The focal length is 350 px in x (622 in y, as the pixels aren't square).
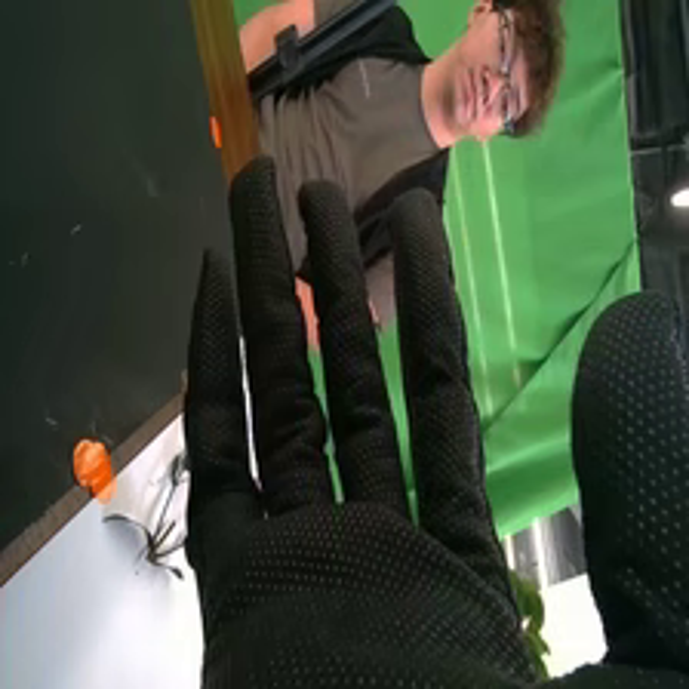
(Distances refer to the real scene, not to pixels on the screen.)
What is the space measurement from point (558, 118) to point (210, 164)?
57.31 inches

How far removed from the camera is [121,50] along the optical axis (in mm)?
242

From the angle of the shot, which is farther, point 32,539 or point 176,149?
point 176,149

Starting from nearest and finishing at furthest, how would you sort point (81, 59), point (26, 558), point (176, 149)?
point (26, 558), point (81, 59), point (176, 149)

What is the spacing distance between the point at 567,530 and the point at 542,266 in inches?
89.63

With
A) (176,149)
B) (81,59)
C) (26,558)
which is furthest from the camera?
(176,149)

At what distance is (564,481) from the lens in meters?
1.418

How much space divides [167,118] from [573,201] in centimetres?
151.7

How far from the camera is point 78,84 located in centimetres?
20.2

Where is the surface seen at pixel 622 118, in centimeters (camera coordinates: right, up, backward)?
(107.6, 49.3, -134.8)

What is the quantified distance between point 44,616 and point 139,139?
0.593ft

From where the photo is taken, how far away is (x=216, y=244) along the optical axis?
33.1 centimetres

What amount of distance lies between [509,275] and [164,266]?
1.391 m

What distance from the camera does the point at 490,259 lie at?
1398mm

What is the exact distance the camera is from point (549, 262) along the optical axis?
1.381 m

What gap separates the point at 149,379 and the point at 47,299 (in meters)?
0.062

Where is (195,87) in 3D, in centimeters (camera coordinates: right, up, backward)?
(-14.8, 13.9, -33.6)

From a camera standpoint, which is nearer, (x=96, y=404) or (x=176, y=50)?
(x=96, y=404)

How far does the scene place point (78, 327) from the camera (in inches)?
6.97

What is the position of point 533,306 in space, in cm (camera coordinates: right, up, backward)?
(74.8, 8.2, -139.2)

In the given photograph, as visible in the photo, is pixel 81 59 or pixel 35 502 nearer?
pixel 35 502

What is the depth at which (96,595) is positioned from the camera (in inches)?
6.44

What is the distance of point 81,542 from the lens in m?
0.161
